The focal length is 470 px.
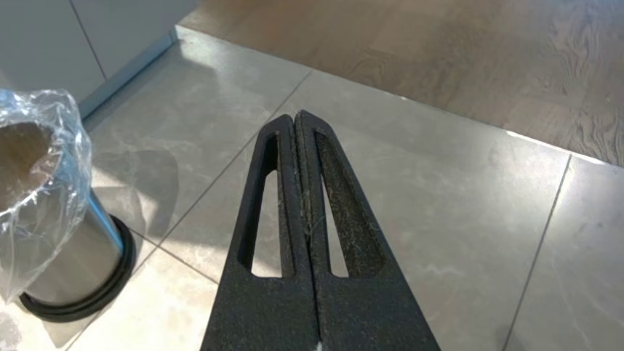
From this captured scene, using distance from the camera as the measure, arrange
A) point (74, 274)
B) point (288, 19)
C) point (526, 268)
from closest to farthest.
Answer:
point (74, 274), point (526, 268), point (288, 19)

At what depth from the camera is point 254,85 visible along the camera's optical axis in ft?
3.71

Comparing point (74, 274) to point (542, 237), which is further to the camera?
point (542, 237)

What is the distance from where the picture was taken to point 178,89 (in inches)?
44.35

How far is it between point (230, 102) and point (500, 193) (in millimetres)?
603

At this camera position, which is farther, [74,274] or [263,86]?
[263,86]

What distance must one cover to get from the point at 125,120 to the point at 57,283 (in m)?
0.46

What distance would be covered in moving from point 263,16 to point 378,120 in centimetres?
51.1

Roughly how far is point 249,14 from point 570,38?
2.710ft

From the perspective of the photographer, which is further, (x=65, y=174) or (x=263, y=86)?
(x=263, y=86)

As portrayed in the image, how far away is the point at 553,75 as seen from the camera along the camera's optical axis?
43.85 inches

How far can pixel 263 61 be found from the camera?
118.3 cm

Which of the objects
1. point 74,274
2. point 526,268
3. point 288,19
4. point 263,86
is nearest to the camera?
point 74,274

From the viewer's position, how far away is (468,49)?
118.3 cm

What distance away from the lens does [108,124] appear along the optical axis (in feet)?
3.48

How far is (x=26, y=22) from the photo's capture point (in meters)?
0.80

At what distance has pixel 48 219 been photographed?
612 mm

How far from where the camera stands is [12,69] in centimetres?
81.4

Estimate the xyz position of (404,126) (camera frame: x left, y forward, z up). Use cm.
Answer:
(-19.6, 103.0, 10.6)

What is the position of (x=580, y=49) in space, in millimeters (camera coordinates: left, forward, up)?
(-635, 1169, 304)

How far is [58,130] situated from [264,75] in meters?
0.58

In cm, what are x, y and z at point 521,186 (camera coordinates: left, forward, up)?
(-38.7, 92.1, -1.8)

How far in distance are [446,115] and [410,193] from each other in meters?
0.23
